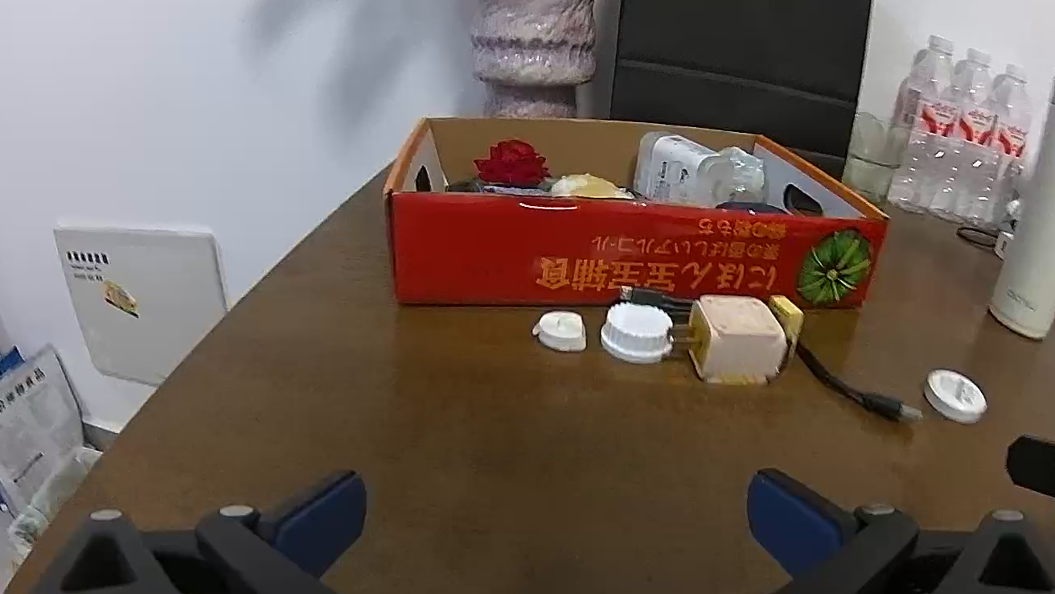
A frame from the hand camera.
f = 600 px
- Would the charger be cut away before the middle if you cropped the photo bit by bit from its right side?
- Yes
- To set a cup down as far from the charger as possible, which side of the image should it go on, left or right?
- Left
